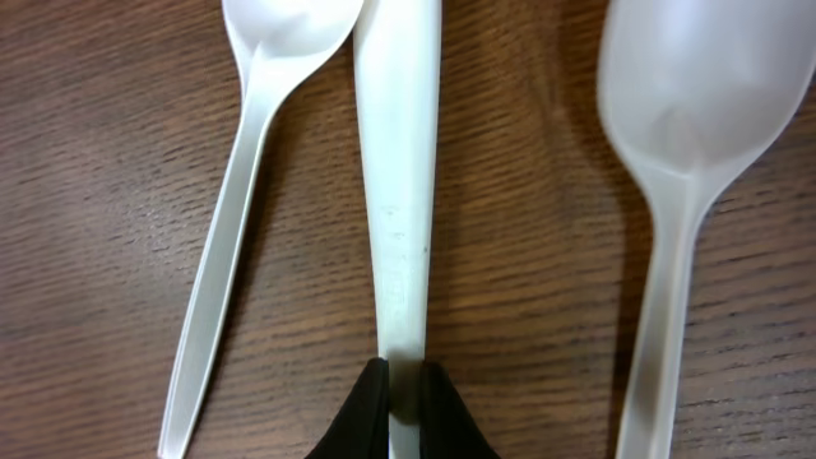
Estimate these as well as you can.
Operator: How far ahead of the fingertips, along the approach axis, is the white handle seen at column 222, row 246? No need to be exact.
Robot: 2 centimetres.
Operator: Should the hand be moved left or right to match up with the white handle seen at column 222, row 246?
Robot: Left.
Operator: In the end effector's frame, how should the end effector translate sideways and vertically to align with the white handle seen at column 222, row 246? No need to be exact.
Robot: Left by 5 centimetres, up by 2 centimetres.
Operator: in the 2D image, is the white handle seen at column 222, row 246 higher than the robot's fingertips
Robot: Yes.
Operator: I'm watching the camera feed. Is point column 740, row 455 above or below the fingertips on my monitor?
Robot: Below.
